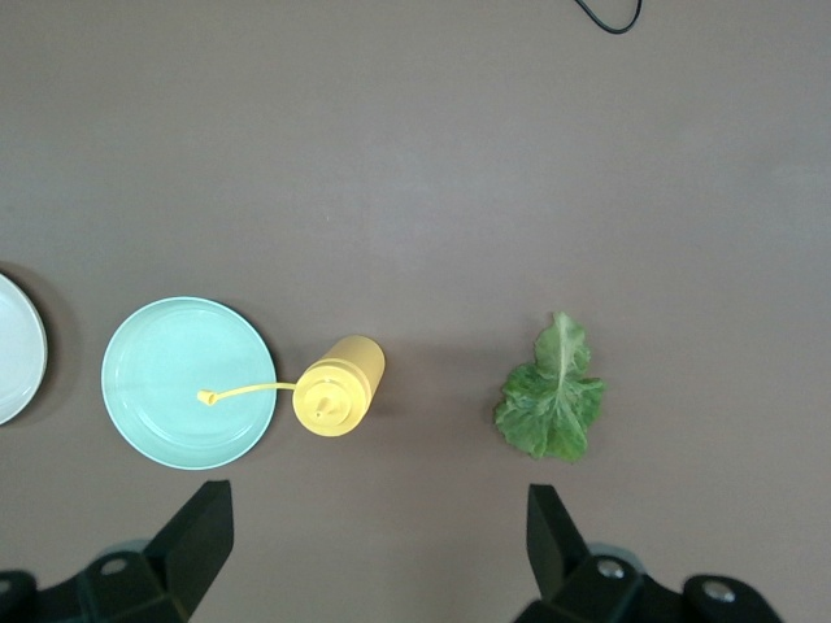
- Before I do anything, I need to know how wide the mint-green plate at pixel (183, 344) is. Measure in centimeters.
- 16.3 centimetres
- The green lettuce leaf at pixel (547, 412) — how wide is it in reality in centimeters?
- 10.6 centimetres
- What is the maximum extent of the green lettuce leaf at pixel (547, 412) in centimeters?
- 15.7 centimetres
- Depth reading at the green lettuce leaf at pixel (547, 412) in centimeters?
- 56.4 centimetres
